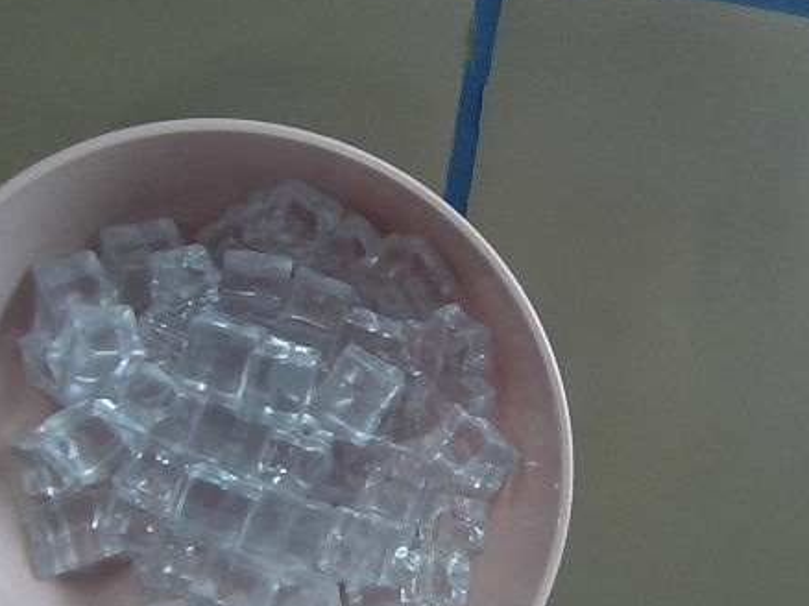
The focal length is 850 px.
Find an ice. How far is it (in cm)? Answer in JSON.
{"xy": [89, 438], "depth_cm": 27.5}
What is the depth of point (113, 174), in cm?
25.5
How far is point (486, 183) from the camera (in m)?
0.339
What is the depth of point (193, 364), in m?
0.279
